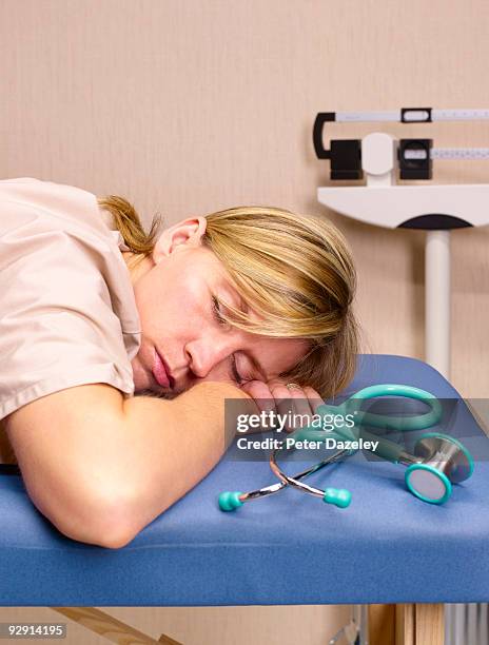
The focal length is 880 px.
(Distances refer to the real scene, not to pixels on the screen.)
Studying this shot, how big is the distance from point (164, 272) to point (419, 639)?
551mm

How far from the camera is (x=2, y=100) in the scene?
77.3 inches

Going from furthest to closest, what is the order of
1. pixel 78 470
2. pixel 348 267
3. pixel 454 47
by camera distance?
pixel 454 47
pixel 348 267
pixel 78 470

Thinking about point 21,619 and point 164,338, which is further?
point 21,619

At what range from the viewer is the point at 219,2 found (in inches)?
74.6

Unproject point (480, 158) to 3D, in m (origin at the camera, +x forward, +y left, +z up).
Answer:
(1.69, -0.45, 0.32)

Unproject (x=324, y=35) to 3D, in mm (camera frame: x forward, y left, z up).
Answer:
(1881, -170, 615)

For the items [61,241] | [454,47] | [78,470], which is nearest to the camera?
[78,470]

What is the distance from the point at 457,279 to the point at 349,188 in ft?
1.22

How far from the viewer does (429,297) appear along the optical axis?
5.90 ft

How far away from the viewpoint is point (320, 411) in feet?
3.49

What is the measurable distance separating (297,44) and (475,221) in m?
0.55

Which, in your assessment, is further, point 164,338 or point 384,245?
point 384,245

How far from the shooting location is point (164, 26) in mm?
1905

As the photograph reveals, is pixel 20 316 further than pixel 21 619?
No

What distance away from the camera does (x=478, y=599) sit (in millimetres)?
777

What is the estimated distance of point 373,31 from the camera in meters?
1.87

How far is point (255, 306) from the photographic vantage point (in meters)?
1.07

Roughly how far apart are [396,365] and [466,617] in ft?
2.00

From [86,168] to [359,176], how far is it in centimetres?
62

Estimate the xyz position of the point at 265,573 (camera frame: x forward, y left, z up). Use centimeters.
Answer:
(77, -2, -22)

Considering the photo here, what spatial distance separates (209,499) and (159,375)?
0.29 metres

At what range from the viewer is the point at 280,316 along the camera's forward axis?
3.52 feet
